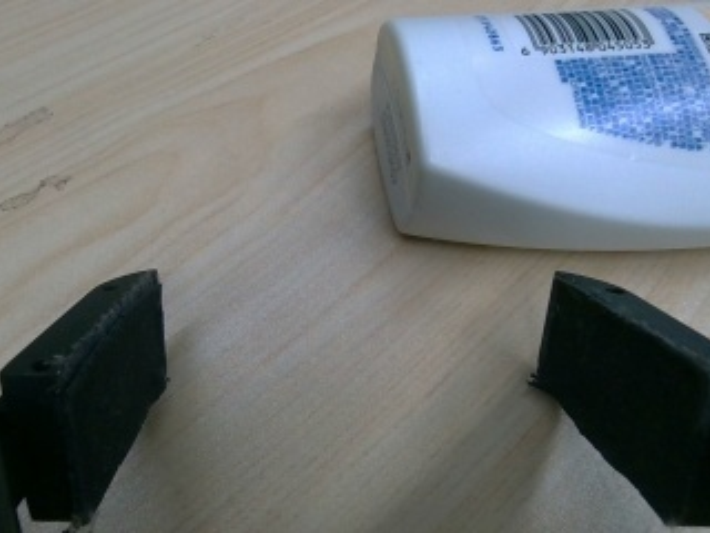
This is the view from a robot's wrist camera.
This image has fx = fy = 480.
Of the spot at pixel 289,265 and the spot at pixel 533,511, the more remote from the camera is the spot at pixel 289,265.
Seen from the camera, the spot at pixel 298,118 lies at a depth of 0.14 m.
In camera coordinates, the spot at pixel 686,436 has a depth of 0.07 m.
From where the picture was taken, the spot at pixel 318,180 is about 0.13 m away.
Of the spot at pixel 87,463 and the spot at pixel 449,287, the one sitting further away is the spot at pixel 449,287.
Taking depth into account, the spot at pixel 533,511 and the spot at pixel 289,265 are 0.07 m apart.
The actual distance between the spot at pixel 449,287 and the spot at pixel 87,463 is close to 0.08 m.
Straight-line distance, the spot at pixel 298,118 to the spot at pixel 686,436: 0.11 m.
